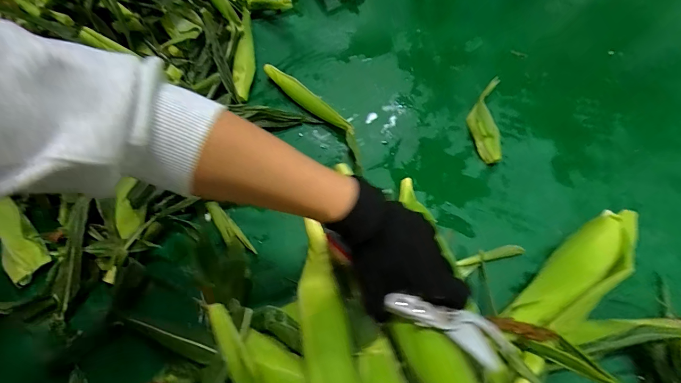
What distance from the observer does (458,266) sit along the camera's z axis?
18.38 inches

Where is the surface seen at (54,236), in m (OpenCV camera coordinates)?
(-0.416, 0.065, 0.478)

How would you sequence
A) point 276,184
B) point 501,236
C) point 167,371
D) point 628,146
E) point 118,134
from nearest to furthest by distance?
point 118,134
point 276,184
point 167,371
point 501,236
point 628,146

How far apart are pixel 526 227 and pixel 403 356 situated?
30.2 centimetres

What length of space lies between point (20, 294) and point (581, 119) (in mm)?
933

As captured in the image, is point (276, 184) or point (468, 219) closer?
point (276, 184)

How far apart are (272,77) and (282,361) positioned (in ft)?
1.590

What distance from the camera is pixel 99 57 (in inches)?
8.25

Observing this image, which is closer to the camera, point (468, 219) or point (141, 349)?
point (141, 349)

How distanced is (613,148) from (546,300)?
1.086ft

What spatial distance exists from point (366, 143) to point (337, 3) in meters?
0.395

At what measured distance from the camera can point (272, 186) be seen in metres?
0.246

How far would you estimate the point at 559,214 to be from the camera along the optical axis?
50.3 cm

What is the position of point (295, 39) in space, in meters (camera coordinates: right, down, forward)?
(-0.095, -0.317, 0.686)

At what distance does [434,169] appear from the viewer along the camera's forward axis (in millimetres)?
544

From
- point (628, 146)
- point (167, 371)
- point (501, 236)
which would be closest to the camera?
point (167, 371)

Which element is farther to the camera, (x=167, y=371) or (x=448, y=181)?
(x=448, y=181)

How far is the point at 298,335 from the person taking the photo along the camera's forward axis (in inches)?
15.33

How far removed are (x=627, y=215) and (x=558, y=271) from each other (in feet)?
0.486

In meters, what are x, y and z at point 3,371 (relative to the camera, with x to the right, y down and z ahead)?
(-0.453, 0.242, 0.443)

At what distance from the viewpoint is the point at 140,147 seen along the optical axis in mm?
208

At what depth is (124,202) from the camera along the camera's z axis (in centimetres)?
44.0

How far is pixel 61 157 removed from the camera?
185mm
